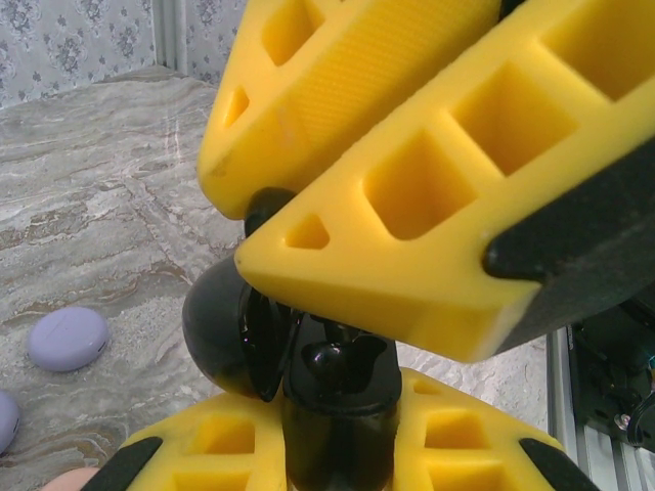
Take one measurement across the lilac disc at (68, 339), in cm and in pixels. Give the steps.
Physical size: about 4.8 cm
Opposite edges: (58, 309), (78, 369)
Apparent size = sqrt((78 - 58)^2 + (369 - 309)^2) = 63 px
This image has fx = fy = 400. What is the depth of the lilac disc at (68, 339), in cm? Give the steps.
Depth = focal length * physical size / apparent size = 400 * 4.8 / 63 = 30.5 cm
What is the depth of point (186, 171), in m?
0.494
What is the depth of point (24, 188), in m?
0.412
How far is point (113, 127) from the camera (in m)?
0.535
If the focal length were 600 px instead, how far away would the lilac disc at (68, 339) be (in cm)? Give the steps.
Depth = focal length * physical size / apparent size = 600 * 4.8 / 63 = 45.7 cm
